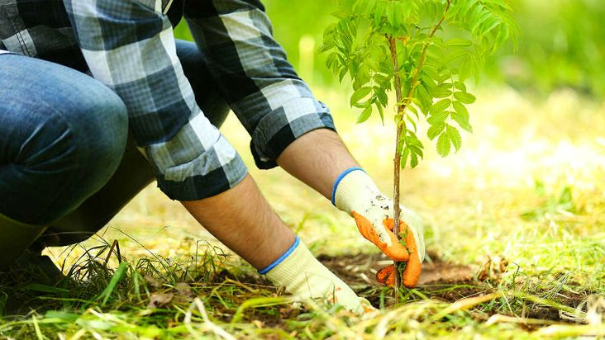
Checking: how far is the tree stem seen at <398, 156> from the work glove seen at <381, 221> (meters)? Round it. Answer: 0.1 m.
